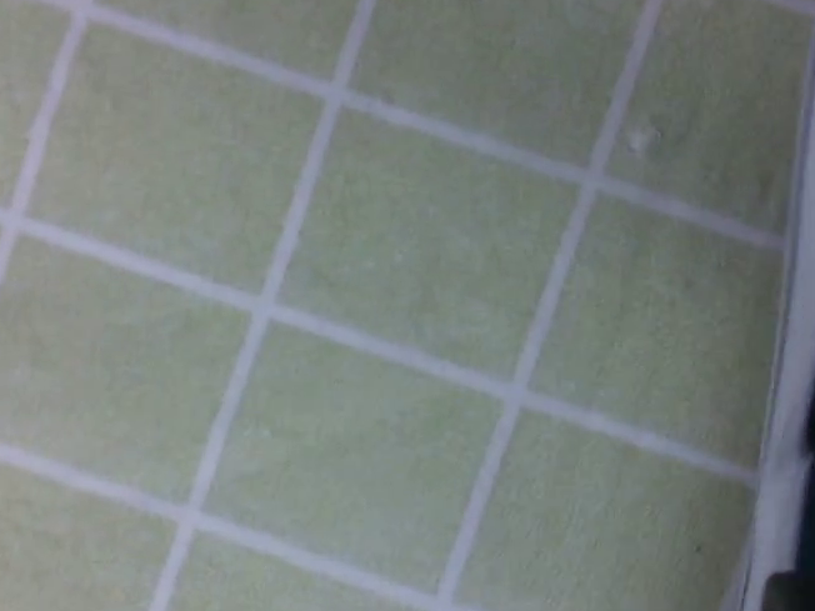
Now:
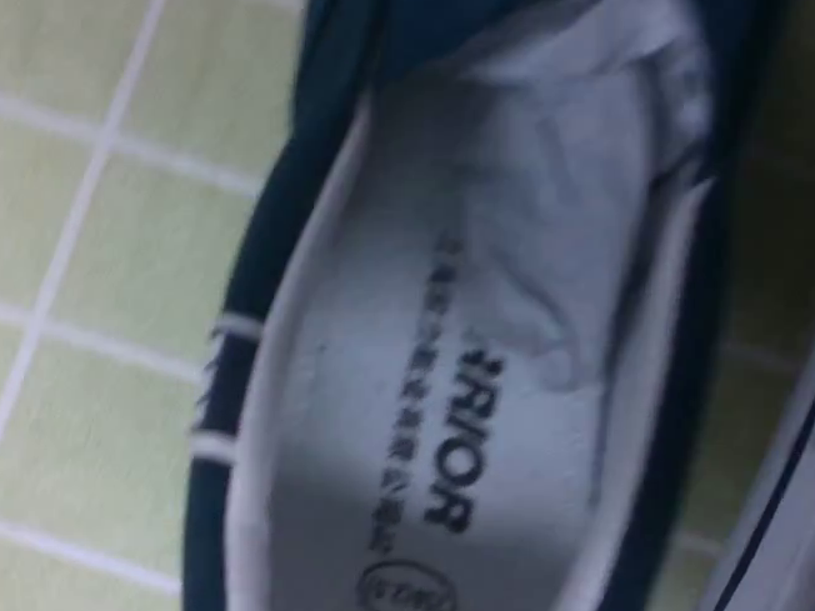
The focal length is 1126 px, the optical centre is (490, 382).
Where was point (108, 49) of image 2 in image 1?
[509, 292]
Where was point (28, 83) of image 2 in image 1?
[422, 333]
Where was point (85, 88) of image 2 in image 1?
[485, 338]
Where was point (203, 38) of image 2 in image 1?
[615, 277]
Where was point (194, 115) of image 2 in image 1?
[607, 369]
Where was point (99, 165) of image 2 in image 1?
[503, 428]
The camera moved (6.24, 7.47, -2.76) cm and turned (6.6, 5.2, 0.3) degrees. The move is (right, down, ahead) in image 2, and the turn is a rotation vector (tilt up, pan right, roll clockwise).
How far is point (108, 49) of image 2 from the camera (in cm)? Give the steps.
Match in image 1: (509, 292)
Lens distortion: small
Corrected for the turn = (509, 292) rotated by (-6.6, -5.2, -0.3) degrees = (406, 422)
Parallax in y = 422 - 49 = 373 px
Pixels from centre = 422 - 382 = 40 px
Depth = (focal length · move down - pixels from centre · move ahead) / parallax = (1126 · 7.47 - 40 · (-2.76)) / 373 = (8411.22 - (-110.4)) / 373 = 8521.62 / 373 = 22.8 cm
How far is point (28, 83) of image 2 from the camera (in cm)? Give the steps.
Match in image 1: (422, 333)
Lens distortion: small
Corrected for the turn = (422, 333) rotated by (-6.6, -5.2, -0.3) degrees = (318, 464)
Parallax in y = 464 - 83 = 381 px
Pixels from centre = 464 - 382 = 82 px
Depth = (focal length · move down - pixels from centre · move ahead) / parallax = (1126 · 7.47 - 82 · (-2.76)) / 381 = (8411.22 - (-226.32)) / 381 = 8637.54 / 381 = 22.7 cm
